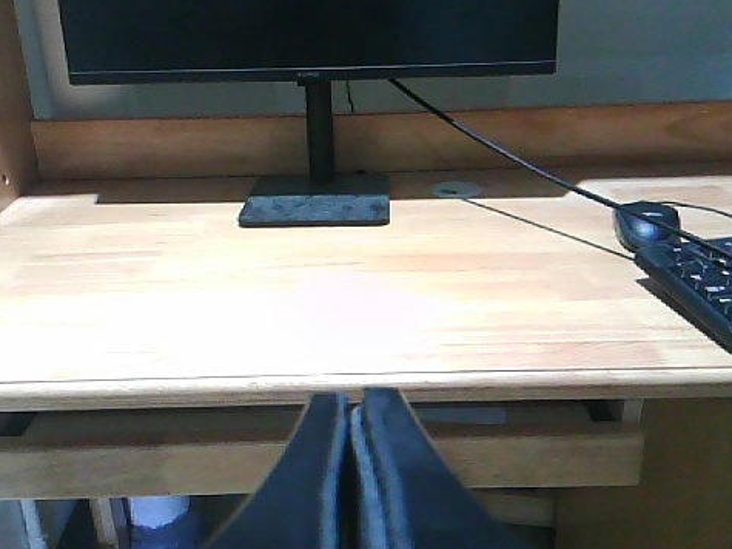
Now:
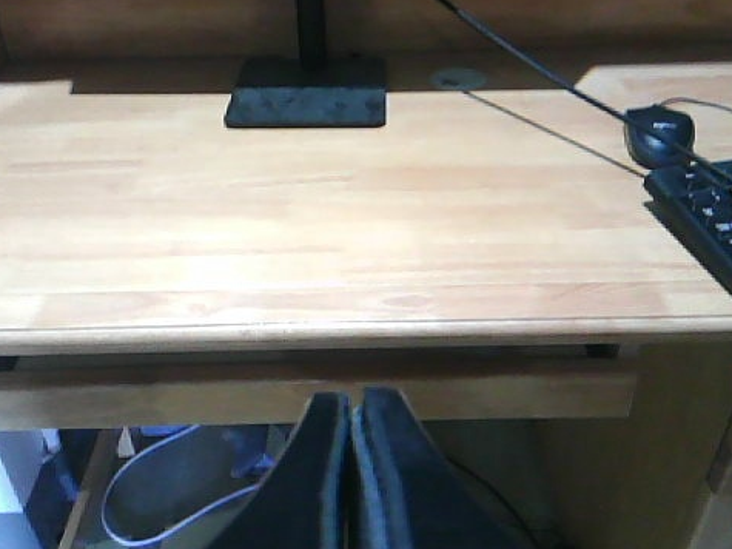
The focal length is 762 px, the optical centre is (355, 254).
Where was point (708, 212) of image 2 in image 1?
[696, 277]
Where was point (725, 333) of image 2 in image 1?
[724, 384]
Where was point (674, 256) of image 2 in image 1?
[667, 321]
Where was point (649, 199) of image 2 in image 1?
[640, 276]
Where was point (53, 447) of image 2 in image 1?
out of view
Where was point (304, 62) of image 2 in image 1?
[313, 177]
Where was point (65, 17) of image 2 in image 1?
[95, 141]
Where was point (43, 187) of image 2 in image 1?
[65, 272]
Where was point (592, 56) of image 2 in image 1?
[581, 172]
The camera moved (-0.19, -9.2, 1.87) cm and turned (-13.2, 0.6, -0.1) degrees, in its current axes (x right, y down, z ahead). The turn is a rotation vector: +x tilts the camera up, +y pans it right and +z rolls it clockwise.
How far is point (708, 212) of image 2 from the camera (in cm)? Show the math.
Same point in image 1: (696, 277)
Lens distortion: small
With the camera's turn undone = (696, 277) rotated by (13.2, -0.6, 0.1) degrees = (693, 100)
Shift in y = 100 - 212 = -112 px
Pixels from centre = 100 - 254 = -154 px
Depth = (focal length * move down - pixels from centre * move ahead) / shift = (762 * (-9.2) - (-154) * 1.87) / (-112) = (-7010.4 - (-287.98)) / (-112) = -6722.42 / (-112) = 60.0 cm
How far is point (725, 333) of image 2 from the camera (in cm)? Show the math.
Same point in image 1: (724, 384)
Lens distortion: small
With the camera's turn undone = (724, 384) rotated by (13.2, -0.6, 0.1) degrees = (710, 208)
Shift in y = 208 - 333 = -125 px
Pixels from centre = 208 - 254 = -46 px
Depth = (focal length * move down - pixels from centre * move ahead) / shift = (762 * (-9.2) - (-46) * 1.87) / (-125) = (-7010.4 - (-86.02)) / (-125) = -6924.38 / (-125) = 55.4 cm
